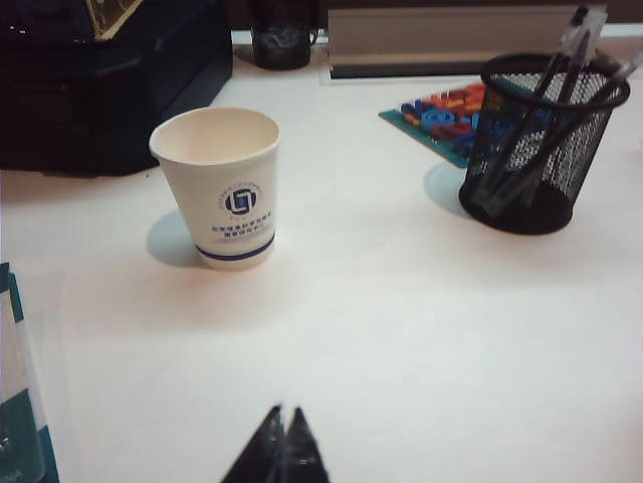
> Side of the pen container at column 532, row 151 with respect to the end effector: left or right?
right
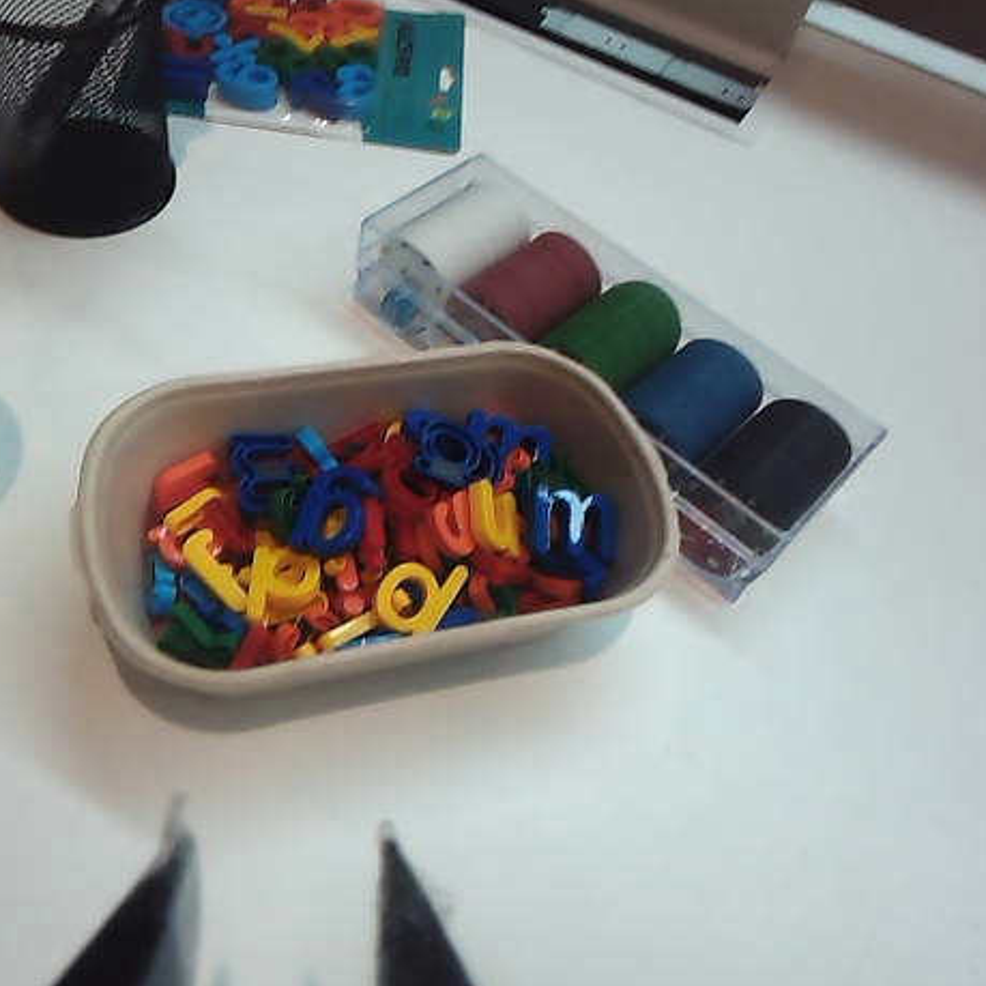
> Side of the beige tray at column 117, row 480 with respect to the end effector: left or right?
left
